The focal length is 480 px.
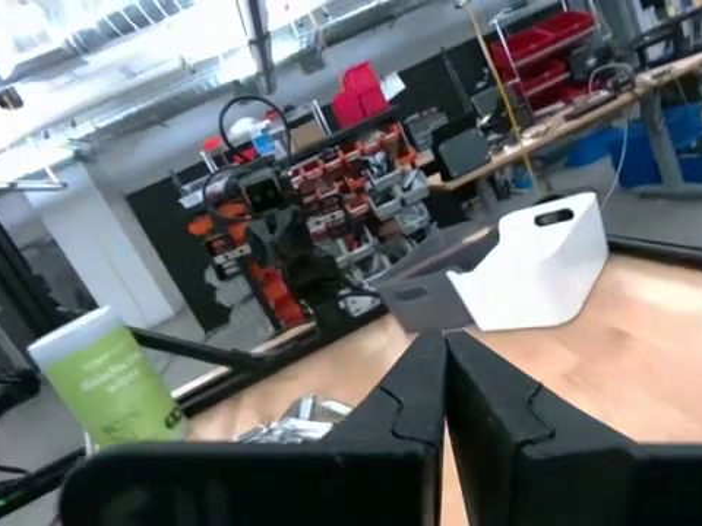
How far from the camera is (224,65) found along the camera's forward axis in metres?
4.548

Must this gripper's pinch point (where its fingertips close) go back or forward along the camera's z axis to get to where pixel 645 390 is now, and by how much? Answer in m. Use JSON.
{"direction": "forward", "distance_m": 0.234}

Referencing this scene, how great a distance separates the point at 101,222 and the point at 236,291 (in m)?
2.677

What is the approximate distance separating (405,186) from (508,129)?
0.869 metres

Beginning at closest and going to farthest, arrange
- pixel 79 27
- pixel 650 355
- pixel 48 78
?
pixel 650 355
pixel 79 27
pixel 48 78

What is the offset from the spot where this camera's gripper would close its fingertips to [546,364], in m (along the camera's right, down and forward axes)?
(0.165, 0.078, 0.327)

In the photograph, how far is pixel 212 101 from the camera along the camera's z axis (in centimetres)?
464.9

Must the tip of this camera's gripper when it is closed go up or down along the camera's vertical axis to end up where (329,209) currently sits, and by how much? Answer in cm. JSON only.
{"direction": "up", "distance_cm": 8.9}

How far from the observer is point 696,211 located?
2.407 m

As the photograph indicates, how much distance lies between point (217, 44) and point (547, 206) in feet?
14.341

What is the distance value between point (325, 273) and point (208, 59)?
14.263 ft

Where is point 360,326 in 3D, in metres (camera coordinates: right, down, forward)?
(0.017, 0.103, 0.766)

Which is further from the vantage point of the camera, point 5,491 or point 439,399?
point 5,491

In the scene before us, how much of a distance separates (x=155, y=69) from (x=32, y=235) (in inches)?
79.39

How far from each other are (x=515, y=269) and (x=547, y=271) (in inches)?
1.25

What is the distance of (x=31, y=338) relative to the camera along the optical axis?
2.248 ft

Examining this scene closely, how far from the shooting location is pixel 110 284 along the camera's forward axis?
477.9cm

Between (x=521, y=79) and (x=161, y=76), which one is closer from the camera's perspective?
(x=521, y=79)

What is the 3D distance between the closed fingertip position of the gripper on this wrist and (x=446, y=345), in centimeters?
1.7

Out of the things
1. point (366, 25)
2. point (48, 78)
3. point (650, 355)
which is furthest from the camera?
point (366, 25)

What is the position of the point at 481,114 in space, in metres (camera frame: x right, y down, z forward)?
(0.788, -0.891, 2.781)

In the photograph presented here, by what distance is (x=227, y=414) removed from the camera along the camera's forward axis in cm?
69.6

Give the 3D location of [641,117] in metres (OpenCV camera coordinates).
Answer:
(1.668, -0.838, 2.566)

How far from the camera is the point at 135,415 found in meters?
0.637

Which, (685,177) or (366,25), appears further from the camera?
(366,25)

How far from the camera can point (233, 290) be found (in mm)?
2727

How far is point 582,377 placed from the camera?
1.284 feet
